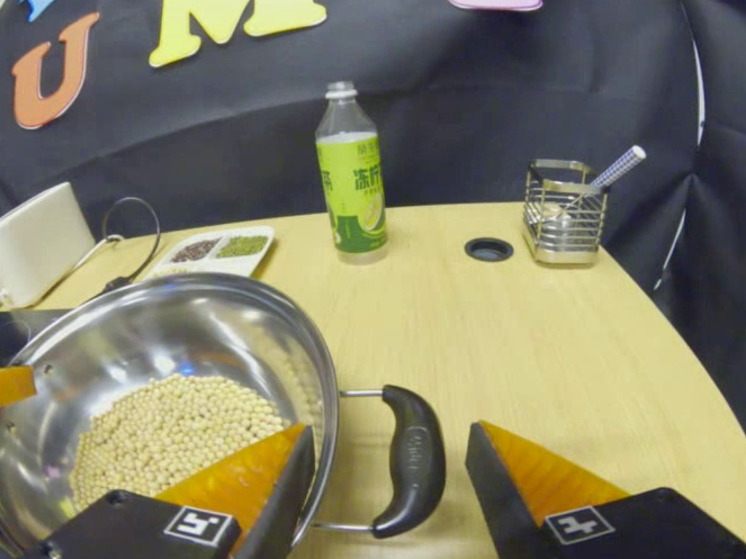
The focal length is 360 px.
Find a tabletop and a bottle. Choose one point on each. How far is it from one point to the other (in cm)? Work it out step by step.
Tabletop: pixel (564, 351), depth ≈ 24.6 cm
Bottle: pixel (352, 177), depth ≈ 33.4 cm
Offset across the image ≈ 24.3 cm
Depth offset = 33.4 - 24.6 = 8.8 cm
Distance = √(offset across the image² + depth offset²) = √(24.3² + 8.8²) = 25.8 cm
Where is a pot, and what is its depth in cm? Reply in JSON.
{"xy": [170, 351], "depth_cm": 24.2}
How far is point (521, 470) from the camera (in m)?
0.10
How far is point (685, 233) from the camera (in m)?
0.59
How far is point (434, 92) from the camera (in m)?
0.52
